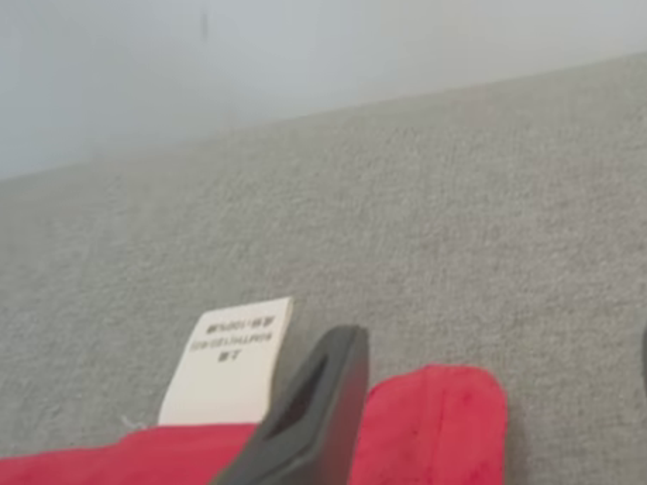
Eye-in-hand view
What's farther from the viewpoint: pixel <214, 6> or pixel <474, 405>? pixel <214, 6>
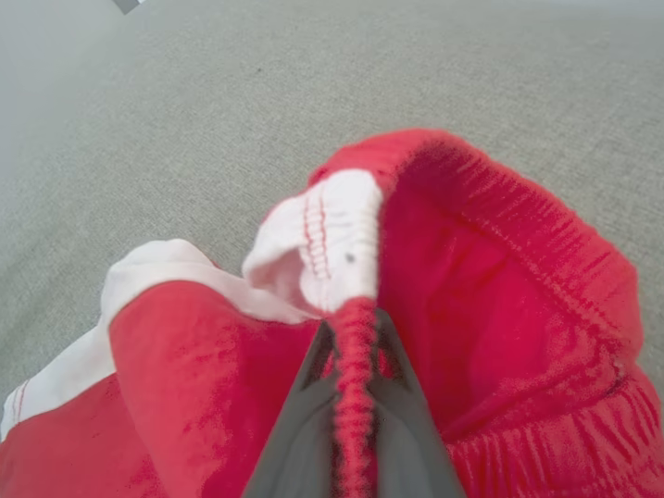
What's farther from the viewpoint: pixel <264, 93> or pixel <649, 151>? pixel <264, 93>
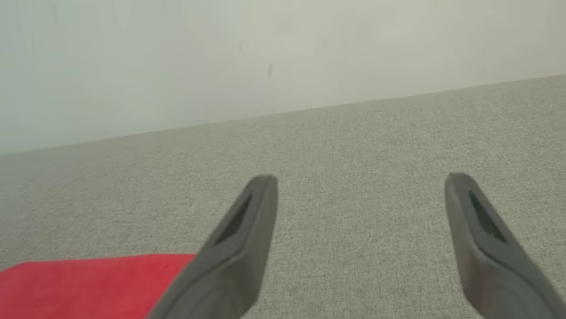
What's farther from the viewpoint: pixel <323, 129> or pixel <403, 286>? pixel <323, 129>
